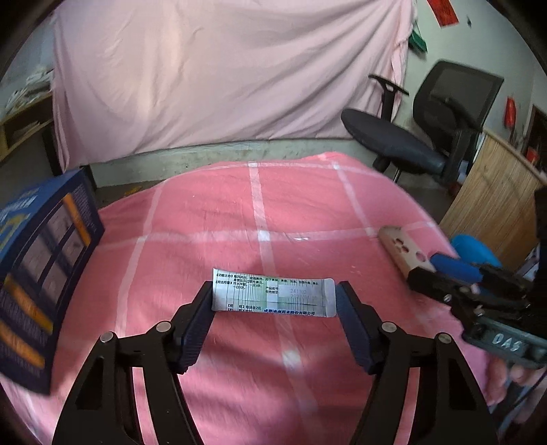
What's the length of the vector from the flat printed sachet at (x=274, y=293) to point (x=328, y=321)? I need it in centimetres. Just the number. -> 4.0
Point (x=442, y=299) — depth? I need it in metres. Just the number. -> 0.098
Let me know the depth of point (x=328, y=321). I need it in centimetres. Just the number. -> 11.5
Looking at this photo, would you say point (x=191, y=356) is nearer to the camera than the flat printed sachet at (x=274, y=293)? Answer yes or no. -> Yes.
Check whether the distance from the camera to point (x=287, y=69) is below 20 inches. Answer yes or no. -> No.
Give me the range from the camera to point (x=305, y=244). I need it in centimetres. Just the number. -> 15.9
